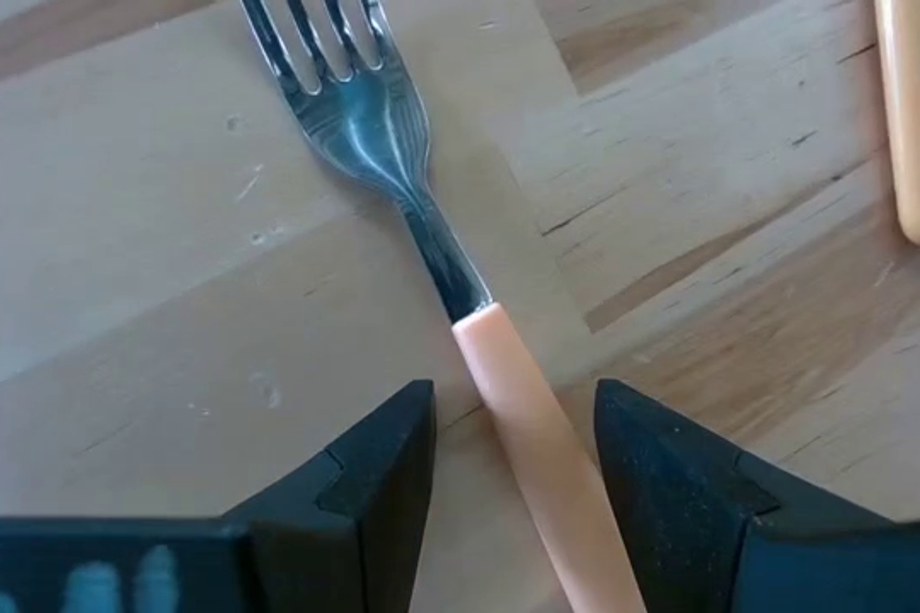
I can touch the fork at x=421, y=237 with my fingertips by moving 0.019 meters to the left, 0.034 meters up and 0.001 meters back.
